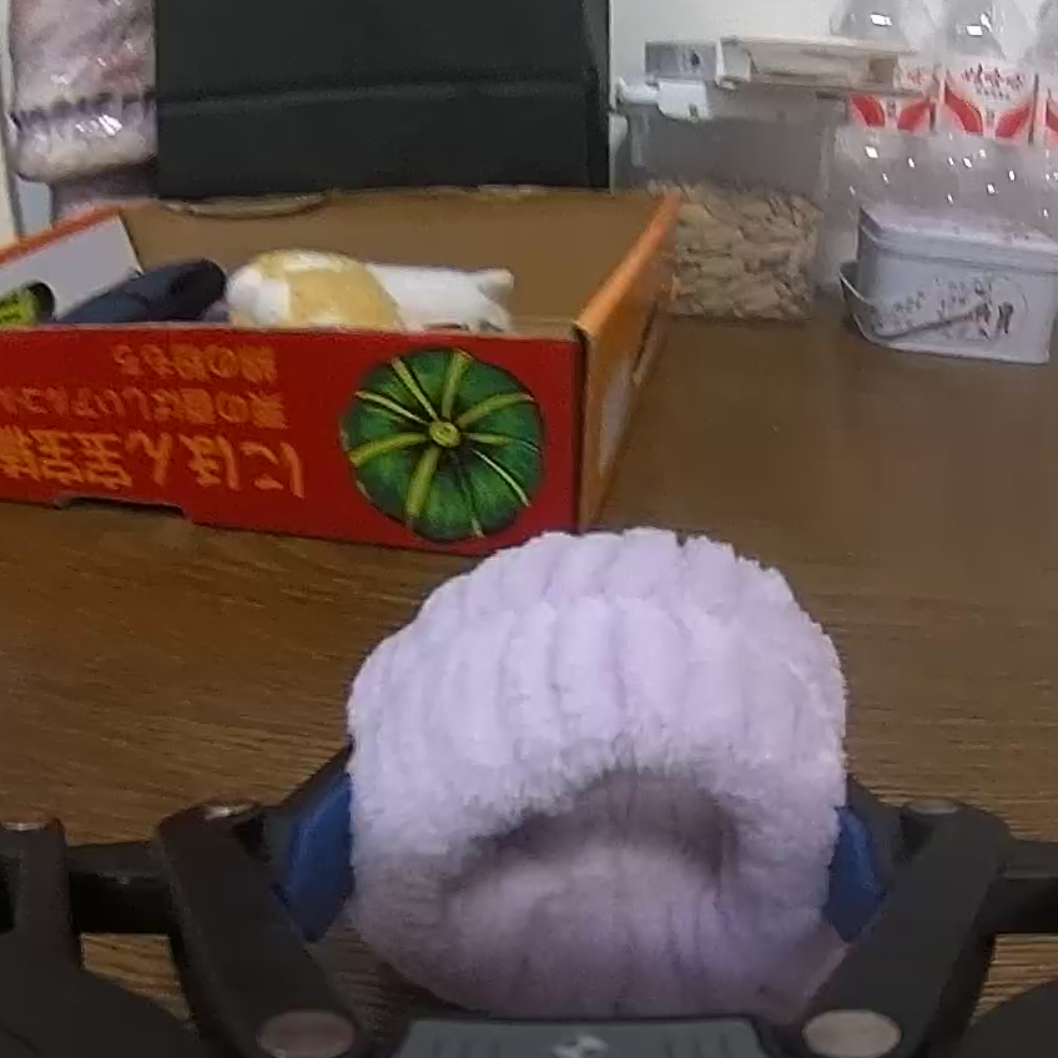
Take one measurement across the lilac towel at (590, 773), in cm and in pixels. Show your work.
Real span ≈ 6.1 cm
Edge pixels: (351, 773), (844, 773)
Span in pixels = 844 − 351 = 493 px
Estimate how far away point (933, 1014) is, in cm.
5.8
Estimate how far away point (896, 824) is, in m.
0.10
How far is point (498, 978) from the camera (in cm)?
11.3
